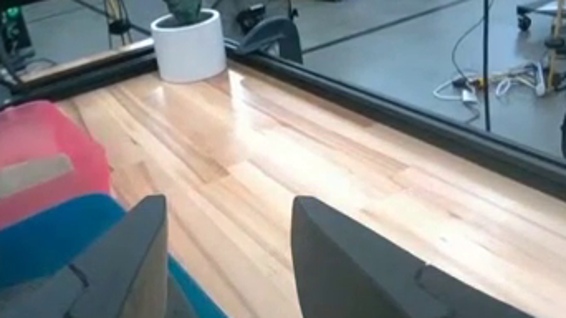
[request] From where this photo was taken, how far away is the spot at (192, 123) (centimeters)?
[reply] The camera is 57.8 cm from the spot at (192, 123).
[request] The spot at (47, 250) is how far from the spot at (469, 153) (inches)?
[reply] 13.0 in or so.
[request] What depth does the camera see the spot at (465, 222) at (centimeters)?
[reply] The camera is 38.9 cm from the spot at (465, 222).
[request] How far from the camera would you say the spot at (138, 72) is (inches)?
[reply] The depth is 29.1 in.
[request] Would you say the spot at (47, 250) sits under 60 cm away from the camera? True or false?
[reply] True
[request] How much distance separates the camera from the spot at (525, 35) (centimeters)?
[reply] It's 310.9 cm away.
